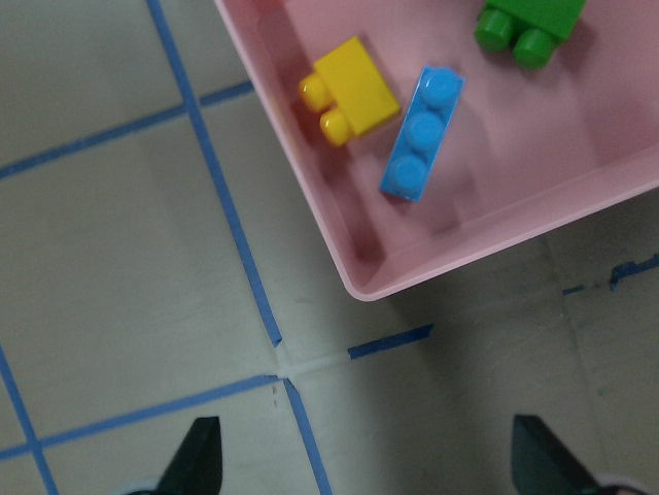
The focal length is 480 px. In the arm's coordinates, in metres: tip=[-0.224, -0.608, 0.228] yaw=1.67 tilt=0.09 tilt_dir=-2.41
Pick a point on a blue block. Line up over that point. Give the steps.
Blue block: pixel (436, 98)
Spot straight below the gripper: (364, 306)
Gap right in the picture ≈ 0.049 m
Gap up in the picture ≈ 0.150 m
Picture right, in the arm's axes = (cos(yaw), sin(yaw)) = (cos(1.67), sin(1.67)) = (-0.099, 0.995)
Picture up, in the arm's axes = (-sin(yaw), cos(yaw)) = (-0.995, -0.099)
Move = gap right × picture right + gap up × picture up = 0.049 × (-0.099, 0.995) + 0.150 × (-0.995, -0.099) = (-0.154, 0.034) m
New position = tip + move = (-0.224, -0.608) + (-0.154, 0.034) = (-0.378, -0.574) m
Distance to move = √((-0.154)² + 0.034²) = 0.158 m
Lined up before the move (within 0.02 m)? 0.158 ≥ 0.02, so no
